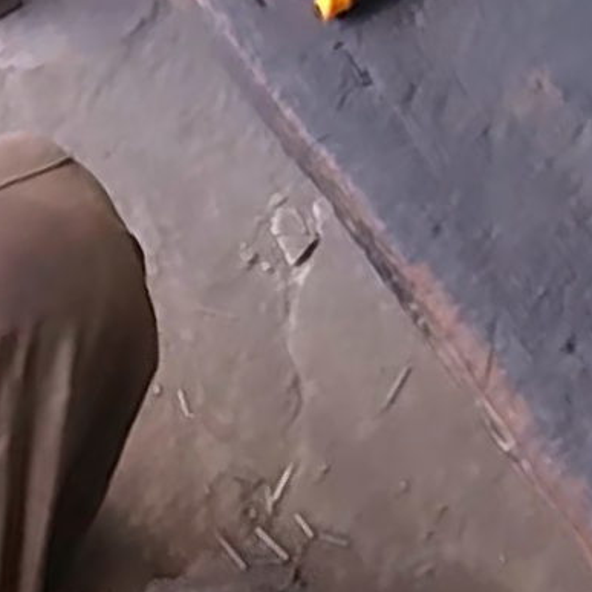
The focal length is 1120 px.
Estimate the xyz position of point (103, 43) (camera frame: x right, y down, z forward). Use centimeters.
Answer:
(-17.2, -22.6, 98.2)

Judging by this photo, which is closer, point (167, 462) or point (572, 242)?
point (572, 242)

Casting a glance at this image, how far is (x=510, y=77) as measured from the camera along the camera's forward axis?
51.1 cm

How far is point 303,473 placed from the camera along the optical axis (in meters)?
0.855

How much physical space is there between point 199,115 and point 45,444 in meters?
0.601

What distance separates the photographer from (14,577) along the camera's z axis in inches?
15.90

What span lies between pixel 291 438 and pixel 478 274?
0.410m

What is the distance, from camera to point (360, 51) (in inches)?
20.27

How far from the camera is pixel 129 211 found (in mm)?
924

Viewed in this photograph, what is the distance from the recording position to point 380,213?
1.597ft

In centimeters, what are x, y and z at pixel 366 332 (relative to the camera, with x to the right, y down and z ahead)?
(5.6, 2.8, 89.7)

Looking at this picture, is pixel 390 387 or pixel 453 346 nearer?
pixel 453 346

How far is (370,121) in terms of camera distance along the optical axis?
501 mm

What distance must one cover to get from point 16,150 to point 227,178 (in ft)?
1.696

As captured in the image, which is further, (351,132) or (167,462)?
(167,462)

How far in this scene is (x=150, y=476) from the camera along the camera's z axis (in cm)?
85.7

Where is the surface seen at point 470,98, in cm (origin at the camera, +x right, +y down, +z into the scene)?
(7.9, -9.0, 50.7)

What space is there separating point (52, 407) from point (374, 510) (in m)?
0.480

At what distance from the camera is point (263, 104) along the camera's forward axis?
512mm

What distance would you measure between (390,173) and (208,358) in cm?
42.2

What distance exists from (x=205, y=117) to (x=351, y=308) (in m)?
0.217
